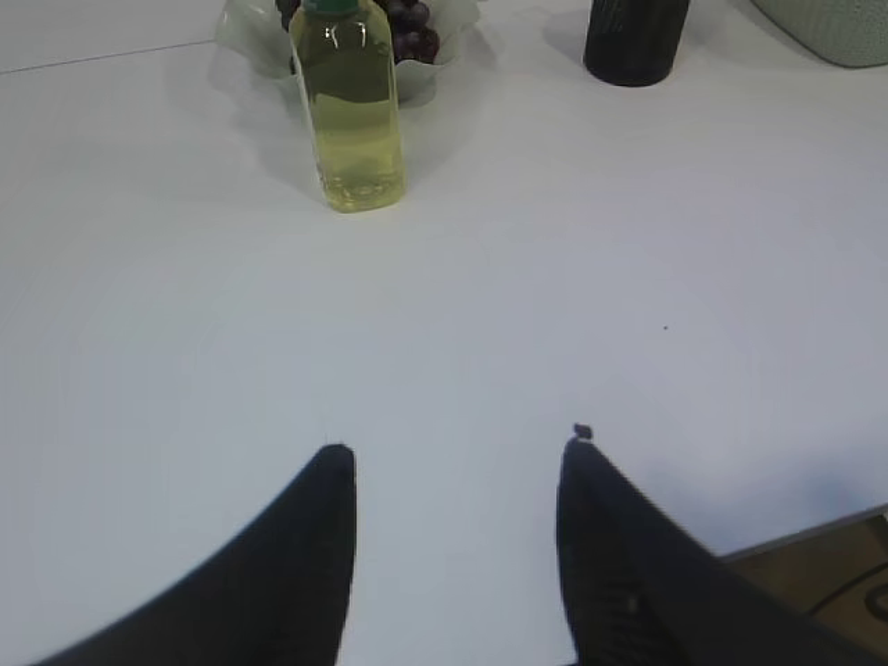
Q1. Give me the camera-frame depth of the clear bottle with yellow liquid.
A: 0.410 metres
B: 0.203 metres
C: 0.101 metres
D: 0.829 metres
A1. A

